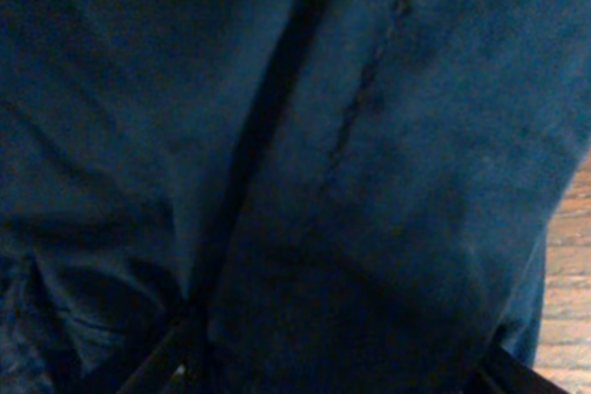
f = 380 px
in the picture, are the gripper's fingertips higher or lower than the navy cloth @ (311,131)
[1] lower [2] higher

[1] lower

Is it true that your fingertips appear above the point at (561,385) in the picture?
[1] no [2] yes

[2] yes

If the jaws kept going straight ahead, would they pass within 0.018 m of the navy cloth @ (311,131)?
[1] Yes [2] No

[2] No

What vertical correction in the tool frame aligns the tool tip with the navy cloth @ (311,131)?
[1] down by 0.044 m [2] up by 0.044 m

[2] up by 0.044 m

